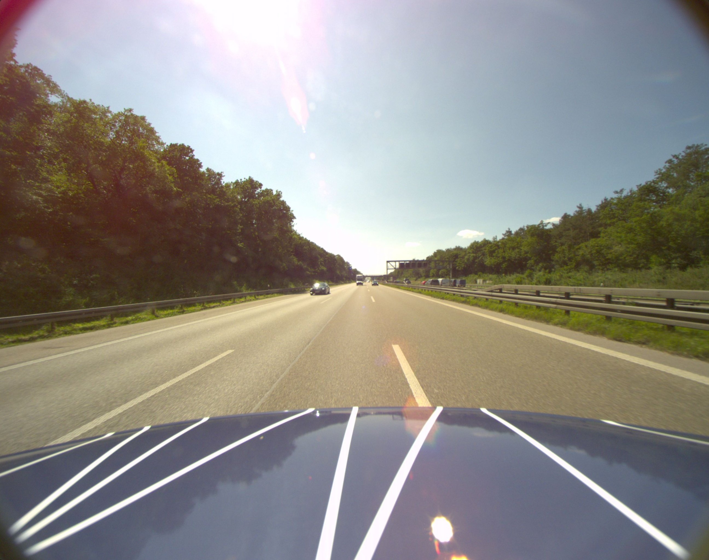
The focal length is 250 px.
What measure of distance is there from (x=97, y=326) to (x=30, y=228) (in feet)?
36.1

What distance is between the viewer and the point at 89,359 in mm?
5910

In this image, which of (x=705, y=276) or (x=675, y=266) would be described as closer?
(x=705, y=276)

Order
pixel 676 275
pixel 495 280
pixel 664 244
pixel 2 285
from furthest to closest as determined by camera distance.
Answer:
pixel 495 280 > pixel 664 244 > pixel 676 275 > pixel 2 285

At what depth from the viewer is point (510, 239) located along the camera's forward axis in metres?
57.9

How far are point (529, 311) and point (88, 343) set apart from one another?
15.1 metres

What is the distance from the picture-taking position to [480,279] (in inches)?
2396

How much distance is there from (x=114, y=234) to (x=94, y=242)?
4273 millimetres

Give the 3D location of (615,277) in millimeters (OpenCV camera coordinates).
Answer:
(30640, -679, 29358)

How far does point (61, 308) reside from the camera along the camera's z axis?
11644mm

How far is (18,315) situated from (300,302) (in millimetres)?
13407

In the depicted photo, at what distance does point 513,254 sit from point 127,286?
60348 millimetres

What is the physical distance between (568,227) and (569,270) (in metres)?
14.2

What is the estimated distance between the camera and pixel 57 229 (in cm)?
1554

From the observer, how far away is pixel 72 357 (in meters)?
6.11

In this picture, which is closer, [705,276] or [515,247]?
[705,276]

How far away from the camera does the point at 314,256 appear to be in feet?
229

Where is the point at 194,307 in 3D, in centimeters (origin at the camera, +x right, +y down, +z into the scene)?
(-1196, 181, 1844)

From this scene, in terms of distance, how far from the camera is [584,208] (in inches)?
1943

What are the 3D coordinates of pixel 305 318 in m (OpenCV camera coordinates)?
(-2.25, 1.60, 11.10)

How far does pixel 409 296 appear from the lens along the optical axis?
22.0 m

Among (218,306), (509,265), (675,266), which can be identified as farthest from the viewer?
(509,265)

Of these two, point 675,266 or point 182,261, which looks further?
point 675,266
